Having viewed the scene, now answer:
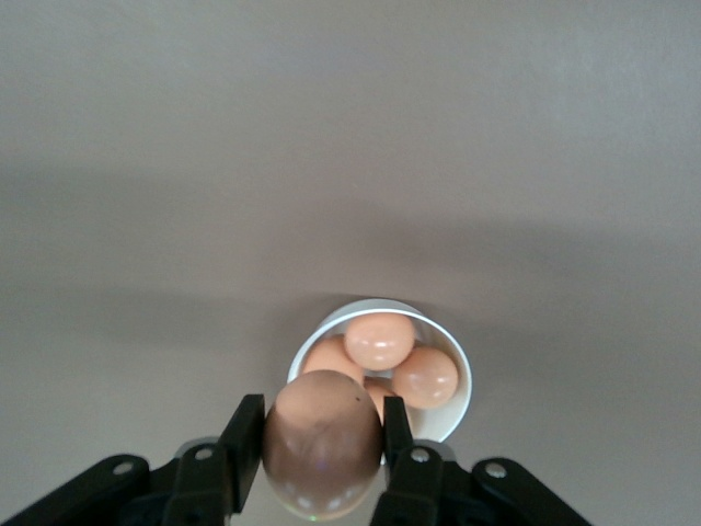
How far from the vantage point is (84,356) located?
30.7cm

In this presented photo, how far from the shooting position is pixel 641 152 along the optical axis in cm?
27.3

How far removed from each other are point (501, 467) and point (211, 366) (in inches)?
9.94

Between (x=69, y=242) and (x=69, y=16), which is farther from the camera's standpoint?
(x=69, y=242)

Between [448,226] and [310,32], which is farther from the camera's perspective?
[448,226]

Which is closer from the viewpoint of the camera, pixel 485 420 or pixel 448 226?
pixel 448 226

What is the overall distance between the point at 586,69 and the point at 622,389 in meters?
0.241

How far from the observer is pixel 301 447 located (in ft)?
0.444

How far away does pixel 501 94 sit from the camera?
259mm

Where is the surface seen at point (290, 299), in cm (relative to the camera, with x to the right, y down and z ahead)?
(-4.4, 2.5, 29.8)

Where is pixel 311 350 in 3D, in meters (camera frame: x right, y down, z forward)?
(-0.028, 0.058, 0.286)

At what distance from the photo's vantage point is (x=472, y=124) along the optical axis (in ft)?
0.867

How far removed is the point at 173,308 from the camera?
29.8 centimetres

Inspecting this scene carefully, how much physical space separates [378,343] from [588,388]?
0.619ft

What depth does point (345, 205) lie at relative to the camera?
0.913ft

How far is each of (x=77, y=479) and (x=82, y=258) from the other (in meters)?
0.219

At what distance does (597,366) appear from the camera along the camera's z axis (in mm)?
323

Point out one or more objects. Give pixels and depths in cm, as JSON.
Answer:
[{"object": "brown egg", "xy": [323, 442], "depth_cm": 13.6}]
